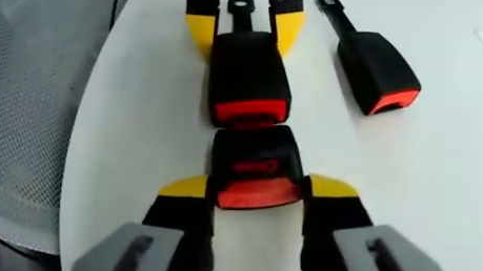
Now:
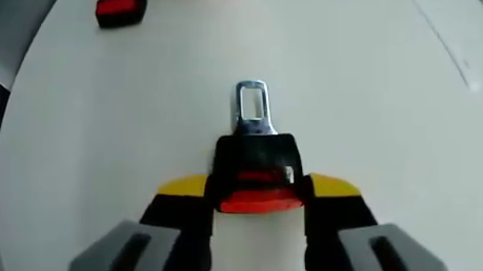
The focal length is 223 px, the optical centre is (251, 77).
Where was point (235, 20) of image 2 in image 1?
[414, 177]
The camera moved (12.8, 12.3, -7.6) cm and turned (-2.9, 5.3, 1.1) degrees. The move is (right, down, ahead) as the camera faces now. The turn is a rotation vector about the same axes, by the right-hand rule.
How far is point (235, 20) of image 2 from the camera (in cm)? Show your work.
Same point in image 1: (414, 177)
Lens distortion: too large to triangulate
Depth by eye: about 21.2 cm
